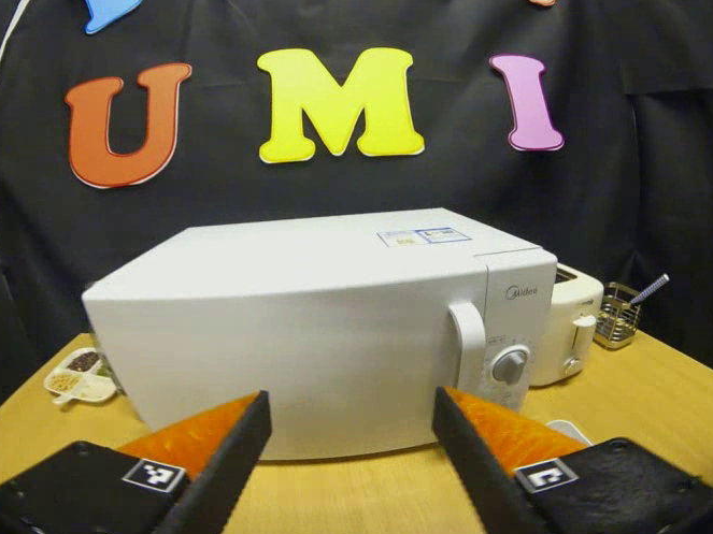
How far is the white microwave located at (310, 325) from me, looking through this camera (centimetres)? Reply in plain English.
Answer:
The white microwave located at (310, 325) lies at roughly 24.0cm from the camera.
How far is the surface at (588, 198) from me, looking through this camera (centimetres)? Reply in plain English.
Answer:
The surface at (588, 198) lies at roughly 72.1cm from the camera.
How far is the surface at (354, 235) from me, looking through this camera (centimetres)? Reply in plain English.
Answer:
The surface at (354, 235) lies at roughly 35.9cm from the camera.
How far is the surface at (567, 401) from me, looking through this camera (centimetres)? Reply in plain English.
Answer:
The surface at (567, 401) lies at roughly 36.0cm from the camera.
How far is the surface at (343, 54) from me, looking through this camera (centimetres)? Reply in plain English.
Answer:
The surface at (343, 54) lies at roughly 59.0cm from the camera.
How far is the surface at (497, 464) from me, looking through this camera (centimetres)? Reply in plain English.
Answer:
The surface at (497, 464) lies at roughly 8.2cm from the camera.
